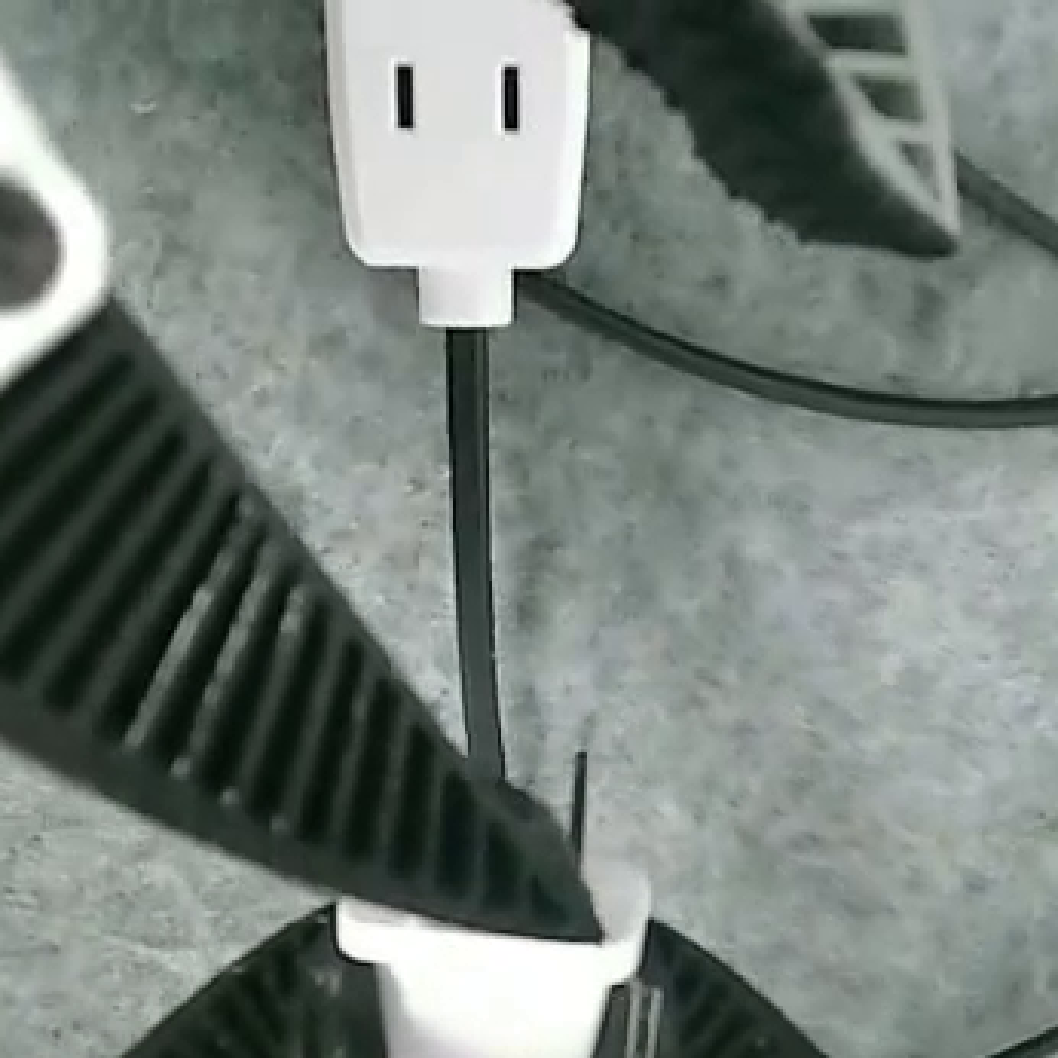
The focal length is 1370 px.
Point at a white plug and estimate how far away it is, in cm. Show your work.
Location: (454, 87)
Opposite edges: (337, 160), (582, 160)
Size in the image = 582 - 337 = 245 px
Physical size: about 2.8 cm
Depth = focal length * physical size / size in the image = 1370 * 2.8 / 245 = 15.7 cm
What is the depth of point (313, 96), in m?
0.18
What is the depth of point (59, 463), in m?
0.07
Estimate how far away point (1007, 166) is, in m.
0.18
